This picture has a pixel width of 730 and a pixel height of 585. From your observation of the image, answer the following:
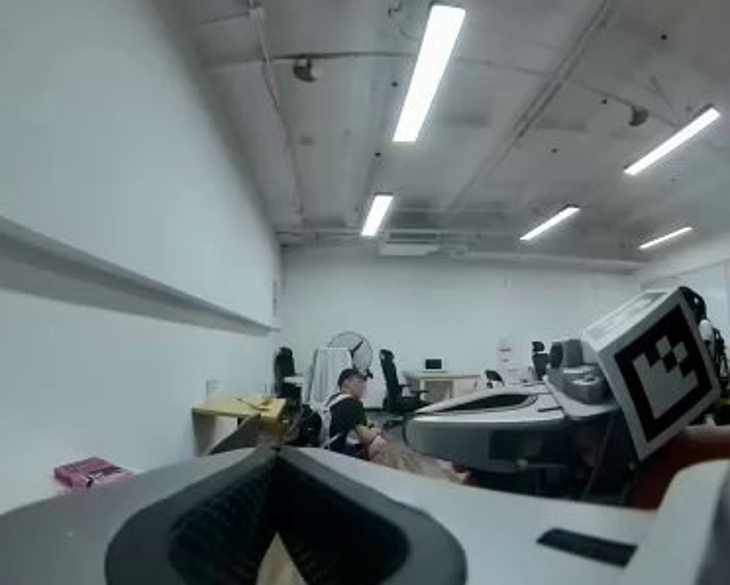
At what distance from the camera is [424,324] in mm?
5016

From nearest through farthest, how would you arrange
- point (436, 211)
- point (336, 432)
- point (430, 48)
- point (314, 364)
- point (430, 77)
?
point (430, 48)
point (430, 77)
point (336, 432)
point (314, 364)
point (436, 211)

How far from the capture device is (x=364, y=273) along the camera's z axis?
5.024m

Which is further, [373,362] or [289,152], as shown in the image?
[373,362]

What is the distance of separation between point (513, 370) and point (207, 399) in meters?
4.911

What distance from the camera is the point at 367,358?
14.924 ft

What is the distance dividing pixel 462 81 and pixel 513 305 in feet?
13.326

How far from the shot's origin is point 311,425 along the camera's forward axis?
1.903 meters

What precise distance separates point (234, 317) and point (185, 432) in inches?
46.93

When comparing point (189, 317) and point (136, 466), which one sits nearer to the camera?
point (136, 466)

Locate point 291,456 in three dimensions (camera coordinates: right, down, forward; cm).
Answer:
(-2.3, 5.7, 9.1)

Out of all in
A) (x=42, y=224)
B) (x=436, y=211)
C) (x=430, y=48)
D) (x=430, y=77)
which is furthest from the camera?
(x=436, y=211)

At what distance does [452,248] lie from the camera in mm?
4915

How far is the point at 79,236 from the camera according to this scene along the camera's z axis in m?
0.611

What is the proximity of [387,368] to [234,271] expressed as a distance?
7.393ft

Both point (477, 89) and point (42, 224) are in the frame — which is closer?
point (42, 224)

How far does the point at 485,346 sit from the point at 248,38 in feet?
17.130

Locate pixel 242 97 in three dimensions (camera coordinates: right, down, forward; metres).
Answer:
(-0.867, -1.564, 1.953)

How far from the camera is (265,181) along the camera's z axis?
123.22 inches

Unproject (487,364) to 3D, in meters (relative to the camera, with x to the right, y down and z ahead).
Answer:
(2.127, 1.188, 5.084)

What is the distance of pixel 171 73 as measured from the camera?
1104 millimetres

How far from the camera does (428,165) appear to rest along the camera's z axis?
3.456 metres

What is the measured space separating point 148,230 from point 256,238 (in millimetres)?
2076
